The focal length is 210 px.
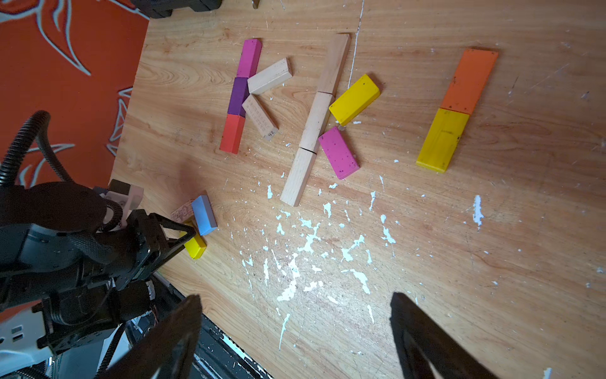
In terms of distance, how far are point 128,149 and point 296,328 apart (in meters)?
0.547

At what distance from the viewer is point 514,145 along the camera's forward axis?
8.27 inches

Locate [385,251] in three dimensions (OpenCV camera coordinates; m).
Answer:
(0.106, 0.075, 0.254)

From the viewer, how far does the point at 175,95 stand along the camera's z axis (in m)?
0.461

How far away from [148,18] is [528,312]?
2.871 ft

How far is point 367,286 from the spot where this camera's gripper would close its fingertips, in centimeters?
19.7

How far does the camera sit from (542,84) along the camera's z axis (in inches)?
8.06

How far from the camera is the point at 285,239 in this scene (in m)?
0.315

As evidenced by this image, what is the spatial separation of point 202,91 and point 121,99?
1.034 feet

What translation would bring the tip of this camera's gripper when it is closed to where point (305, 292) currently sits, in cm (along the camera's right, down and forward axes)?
(1.1, 8.9, 19.9)

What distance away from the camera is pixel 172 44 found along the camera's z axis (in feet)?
1.578

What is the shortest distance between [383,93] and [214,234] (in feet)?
1.107

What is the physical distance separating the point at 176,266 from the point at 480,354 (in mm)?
465

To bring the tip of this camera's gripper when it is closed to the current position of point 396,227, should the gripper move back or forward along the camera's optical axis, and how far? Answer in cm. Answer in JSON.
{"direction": "forward", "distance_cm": 15.6}

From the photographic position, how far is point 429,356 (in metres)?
0.070

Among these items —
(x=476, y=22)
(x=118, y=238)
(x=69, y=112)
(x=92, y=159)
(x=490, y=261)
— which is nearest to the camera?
(x=490, y=261)

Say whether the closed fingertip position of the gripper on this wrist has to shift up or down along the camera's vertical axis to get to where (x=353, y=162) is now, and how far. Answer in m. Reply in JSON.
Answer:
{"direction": "up", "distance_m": 0.077}

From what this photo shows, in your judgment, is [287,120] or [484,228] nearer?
[484,228]

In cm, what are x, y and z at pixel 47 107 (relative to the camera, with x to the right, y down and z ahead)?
(-54.2, -15.6, 46.0)

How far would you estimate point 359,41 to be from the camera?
288 millimetres

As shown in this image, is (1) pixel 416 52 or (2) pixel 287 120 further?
(2) pixel 287 120

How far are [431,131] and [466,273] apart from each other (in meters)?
0.144

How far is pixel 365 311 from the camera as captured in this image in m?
0.258

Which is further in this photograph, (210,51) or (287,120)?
(210,51)

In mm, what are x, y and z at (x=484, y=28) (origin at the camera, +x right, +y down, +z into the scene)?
(203, -157, 228)

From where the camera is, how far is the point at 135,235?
0.296m

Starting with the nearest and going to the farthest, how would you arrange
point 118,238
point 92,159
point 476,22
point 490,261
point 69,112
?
point 490,261, point 476,22, point 118,238, point 69,112, point 92,159
